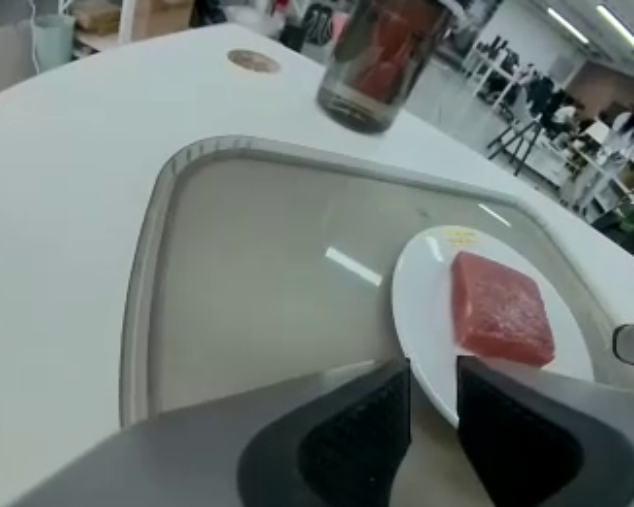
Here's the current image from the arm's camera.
What distance is the plate at x=422, y=288 from the camera at?
(A) 29.5 cm
(B) 14.5 cm
(C) 20.7 cm
(B) 14.5 cm
Going by depth from the camera, is the meat at x=502, y=309 the nearer one relative to the spot at pixel x=232, y=43?
(A) Yes
(B) No
(A) Yes
What is the direct line distance between the spot at pixel x=209, y=323 and the meat at x=502, y=309?
(A) 13.4 cm
(B) 4.2 cm
(C) 2.3 cm
(D) 7.5 cm
(A) 13.4 cm
Which of the spot at pixel x=479, y=53 and the spot at pixel x=183, y=239 is the camera farther from?
(A) the spot at pixel x=183, y=239
(B) the spot at pixel x=479, y=53
(B) the spot at pixel x=479, y=53
Can you tell me whether the spot at pixel x=331, y=288 or the spot at pixel x=209, y=323 is closer to the camera?
(A) the spot at pixel x=331, y=288
(B) the spot at pixel x=209, y=323
(B) the spot at pixel x=209, y=323
How far into the scene is the spot at pixel x=341, y=401, counting from the camera?
(A) 4.9 cm
(B) 7.9 cm
(B) 7.9 cm
Along the viewing direction, how far away is the spot at pixel x=469, y=53?
(A) 184.9 cm
(B) 126.8 cm
(C) 393.5 cm
(D) 269.8 cm
(C) 393.5 cm
